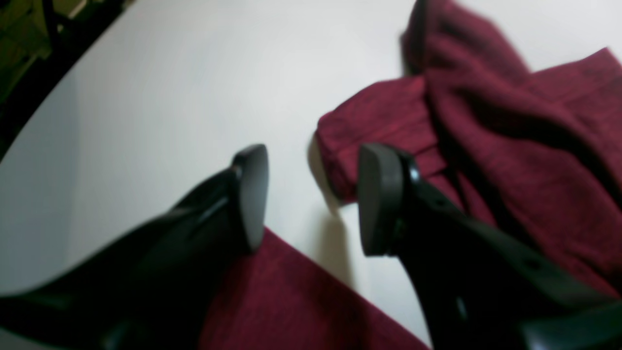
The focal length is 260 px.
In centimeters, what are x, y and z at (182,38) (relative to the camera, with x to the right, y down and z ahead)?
(-10.7, -11.2, 21.1)

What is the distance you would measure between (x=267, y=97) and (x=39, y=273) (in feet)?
0.58

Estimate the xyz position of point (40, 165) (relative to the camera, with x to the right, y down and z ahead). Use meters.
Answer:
(-0.191, -0.008, 0.179)

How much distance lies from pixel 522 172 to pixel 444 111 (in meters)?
0.05

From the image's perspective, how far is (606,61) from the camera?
16.1 cm

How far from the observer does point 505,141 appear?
14.7 cm

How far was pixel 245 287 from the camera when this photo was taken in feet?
0.45

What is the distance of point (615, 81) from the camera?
15.7 centimetres

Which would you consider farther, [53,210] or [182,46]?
[182,46]

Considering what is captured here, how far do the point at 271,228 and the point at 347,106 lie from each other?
86 mm

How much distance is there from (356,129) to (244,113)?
0.258 feet

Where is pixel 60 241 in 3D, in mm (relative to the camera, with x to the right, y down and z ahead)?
(-158, 39, 160)

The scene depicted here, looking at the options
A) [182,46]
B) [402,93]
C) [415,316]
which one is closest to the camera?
[415,316]

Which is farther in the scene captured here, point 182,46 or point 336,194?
point 182,46

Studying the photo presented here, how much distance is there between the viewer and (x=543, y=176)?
0.456 ft

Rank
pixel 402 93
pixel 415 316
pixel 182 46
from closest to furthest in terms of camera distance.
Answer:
pixel 415 316
pixel 402 93
pixel 182 46

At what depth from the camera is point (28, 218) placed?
167mm

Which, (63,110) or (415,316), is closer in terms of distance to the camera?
(415,316)

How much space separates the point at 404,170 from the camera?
0.284 ft

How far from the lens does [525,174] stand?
14.0 cm

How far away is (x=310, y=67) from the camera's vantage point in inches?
7.56

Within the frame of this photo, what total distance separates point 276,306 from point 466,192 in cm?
11.9

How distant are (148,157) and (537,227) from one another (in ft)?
0.76
